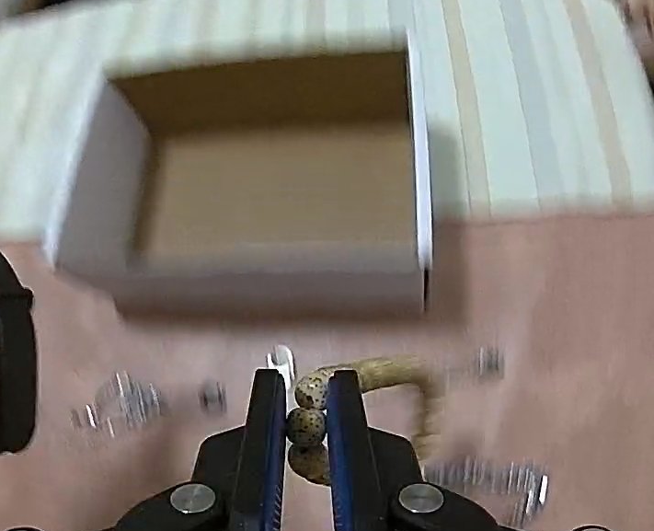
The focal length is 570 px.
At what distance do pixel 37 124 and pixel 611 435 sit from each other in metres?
0.431

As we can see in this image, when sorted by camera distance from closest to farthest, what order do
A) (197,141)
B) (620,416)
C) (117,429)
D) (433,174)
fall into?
(620,416) < (117,429) < (433,174) < (197,141)

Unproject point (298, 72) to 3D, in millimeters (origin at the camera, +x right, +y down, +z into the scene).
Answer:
(-15, -105, 297)

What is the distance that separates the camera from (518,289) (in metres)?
0.285

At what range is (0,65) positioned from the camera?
1.380ft

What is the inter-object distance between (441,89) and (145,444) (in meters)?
0.271

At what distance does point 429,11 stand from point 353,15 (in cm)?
5.3

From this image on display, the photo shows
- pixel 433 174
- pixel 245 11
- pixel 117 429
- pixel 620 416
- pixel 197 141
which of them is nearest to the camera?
pixel 620 416

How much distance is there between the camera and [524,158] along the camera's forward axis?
0.311m

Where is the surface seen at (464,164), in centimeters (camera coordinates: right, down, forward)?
(7.9, -5.7, 31.6)

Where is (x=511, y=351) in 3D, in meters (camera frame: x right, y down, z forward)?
(0.094, 0.044, 0.275)

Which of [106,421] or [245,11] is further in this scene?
[245,11]

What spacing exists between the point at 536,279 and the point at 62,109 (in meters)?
0.348

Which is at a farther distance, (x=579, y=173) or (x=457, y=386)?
(x=579, y=173)

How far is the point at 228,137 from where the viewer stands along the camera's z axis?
0.344m

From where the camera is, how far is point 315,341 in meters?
0.293

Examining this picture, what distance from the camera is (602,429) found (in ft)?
0.829

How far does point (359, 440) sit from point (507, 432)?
19.4 centimetres

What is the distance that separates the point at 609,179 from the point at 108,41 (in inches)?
14.79

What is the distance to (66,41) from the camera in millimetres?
413

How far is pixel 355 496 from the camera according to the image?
81mm

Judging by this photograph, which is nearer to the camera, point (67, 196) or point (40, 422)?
point (67, 196)

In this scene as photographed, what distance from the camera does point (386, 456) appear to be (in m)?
0.093
